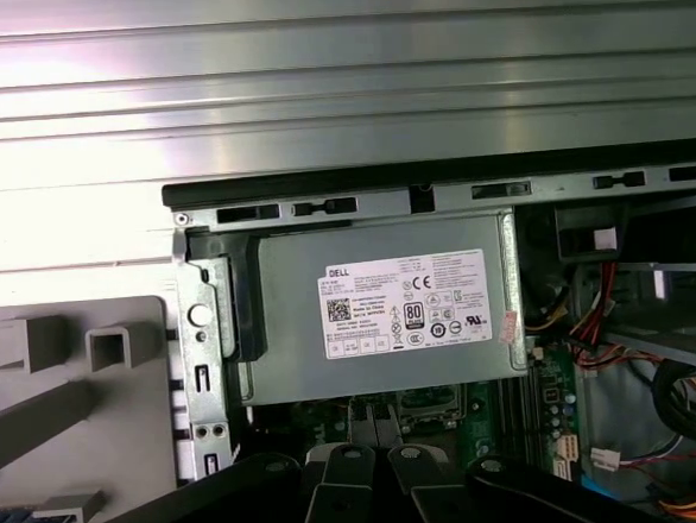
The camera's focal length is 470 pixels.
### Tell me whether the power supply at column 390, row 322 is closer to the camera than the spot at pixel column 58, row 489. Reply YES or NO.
YES

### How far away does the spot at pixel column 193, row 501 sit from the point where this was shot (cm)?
Its depth is about 8.6 cm.

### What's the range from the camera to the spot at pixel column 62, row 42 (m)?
The spot at pixel column 62, row 42 sits about 0.370 m away.

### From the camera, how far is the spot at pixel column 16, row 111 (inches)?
About 14.6 in.

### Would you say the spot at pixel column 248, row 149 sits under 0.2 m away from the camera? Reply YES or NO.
NO

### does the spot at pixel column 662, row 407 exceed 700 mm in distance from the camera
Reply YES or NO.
NO

